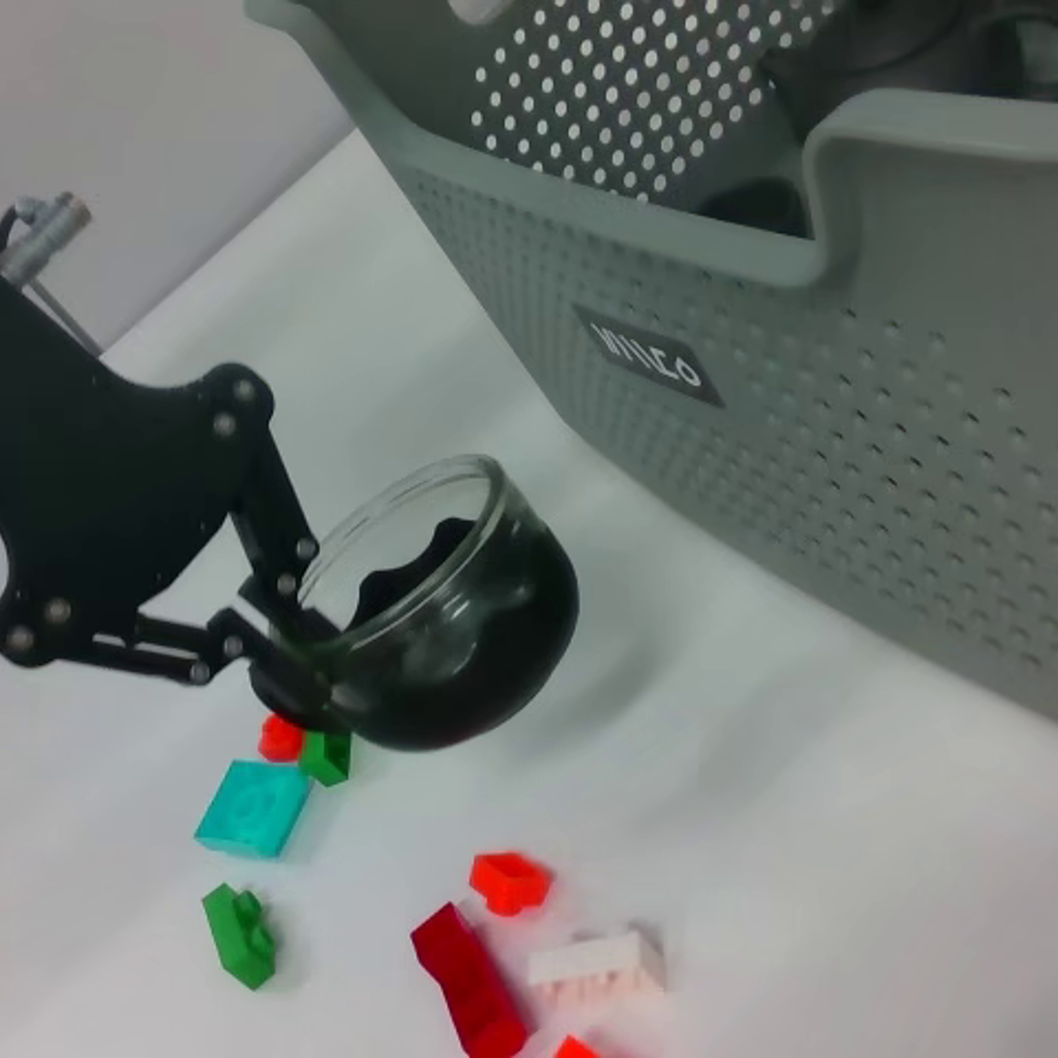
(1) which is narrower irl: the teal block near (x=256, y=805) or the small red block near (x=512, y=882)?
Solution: small red block
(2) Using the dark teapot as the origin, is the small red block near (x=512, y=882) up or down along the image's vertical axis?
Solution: down
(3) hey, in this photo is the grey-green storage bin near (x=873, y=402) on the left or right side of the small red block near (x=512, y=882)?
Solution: right
